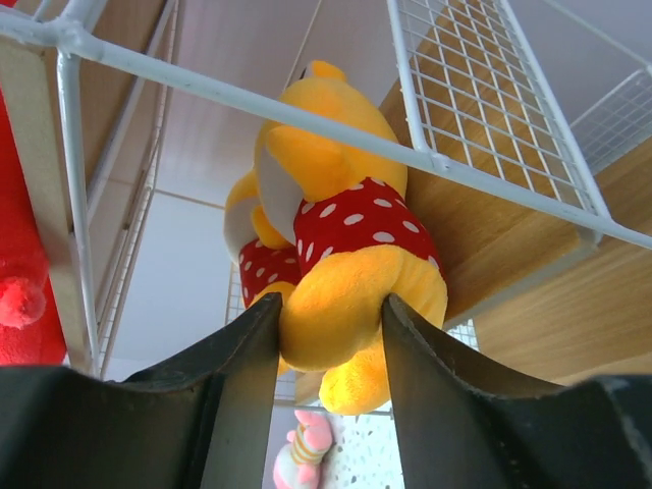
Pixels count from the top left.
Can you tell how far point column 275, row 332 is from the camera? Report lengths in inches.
5.3 inches
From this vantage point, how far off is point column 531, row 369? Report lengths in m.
0.410 metres
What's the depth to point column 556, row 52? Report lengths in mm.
298 millimetres
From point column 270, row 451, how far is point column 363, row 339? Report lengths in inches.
35.6 inches
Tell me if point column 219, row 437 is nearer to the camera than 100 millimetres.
yes
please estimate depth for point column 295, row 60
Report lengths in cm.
31.1 centimetres
